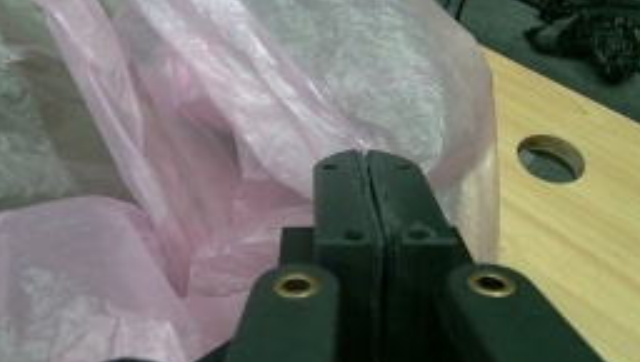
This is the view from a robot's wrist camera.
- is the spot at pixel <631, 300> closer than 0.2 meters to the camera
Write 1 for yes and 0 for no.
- 0
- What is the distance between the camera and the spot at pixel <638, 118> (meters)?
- 1.358 meters
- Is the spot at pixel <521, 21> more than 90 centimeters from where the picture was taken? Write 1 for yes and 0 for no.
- 1
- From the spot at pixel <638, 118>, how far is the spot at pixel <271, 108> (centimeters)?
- 146.2 centimeters
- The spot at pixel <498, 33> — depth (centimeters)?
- 157.4 centimeters
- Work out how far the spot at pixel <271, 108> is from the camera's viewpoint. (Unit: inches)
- 6.1 inches
